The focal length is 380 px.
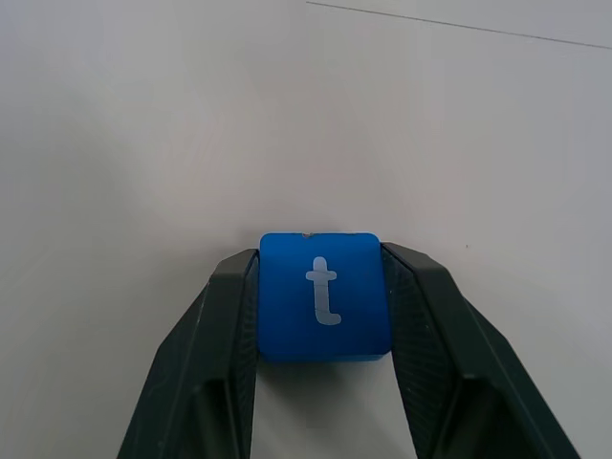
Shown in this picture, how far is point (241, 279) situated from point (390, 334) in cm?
3.9

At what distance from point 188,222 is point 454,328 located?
8.8 cm

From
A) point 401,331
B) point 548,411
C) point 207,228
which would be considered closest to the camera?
point 548,411

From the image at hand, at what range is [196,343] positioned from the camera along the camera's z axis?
0.203 ft

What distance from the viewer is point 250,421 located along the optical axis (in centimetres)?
7.4

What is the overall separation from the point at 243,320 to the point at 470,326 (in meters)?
0.039

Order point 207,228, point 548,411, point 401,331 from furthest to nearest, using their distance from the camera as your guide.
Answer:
point 207,228 > point 401,331 > point 548,411

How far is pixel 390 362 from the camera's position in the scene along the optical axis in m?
0.105

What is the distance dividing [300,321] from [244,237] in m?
0.042

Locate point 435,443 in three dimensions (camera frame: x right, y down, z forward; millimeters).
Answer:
(23, 37, 65)

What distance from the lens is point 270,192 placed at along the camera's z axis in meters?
0.130

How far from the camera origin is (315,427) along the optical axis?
0.311ft

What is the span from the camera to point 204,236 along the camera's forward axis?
0.394 ft

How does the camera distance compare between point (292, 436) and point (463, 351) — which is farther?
point (292, 436)

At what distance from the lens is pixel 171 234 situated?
119mm

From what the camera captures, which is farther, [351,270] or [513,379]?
[351,270]

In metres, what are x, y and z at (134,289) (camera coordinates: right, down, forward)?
(-0.049, 0.017, 0.109)

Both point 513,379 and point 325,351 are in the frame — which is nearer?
point 513,379

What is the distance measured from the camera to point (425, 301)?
0.222 feet

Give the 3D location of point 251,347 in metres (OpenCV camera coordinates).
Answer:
(-0.010, 0.024, 0.075)

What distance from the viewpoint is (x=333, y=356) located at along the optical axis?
0.086m

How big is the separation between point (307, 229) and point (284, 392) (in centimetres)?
5.1
